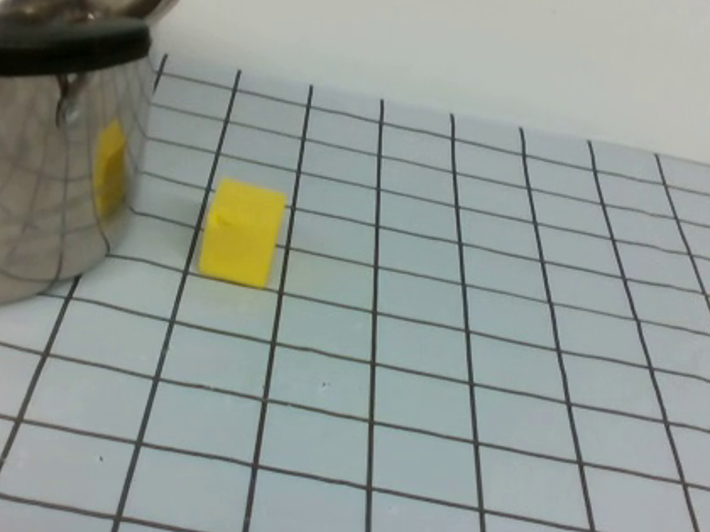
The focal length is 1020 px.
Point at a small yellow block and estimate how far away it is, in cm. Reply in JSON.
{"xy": [242, 230], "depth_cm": 56.9}
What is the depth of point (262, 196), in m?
0.589
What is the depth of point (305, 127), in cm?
73.7
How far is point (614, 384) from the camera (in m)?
0.593
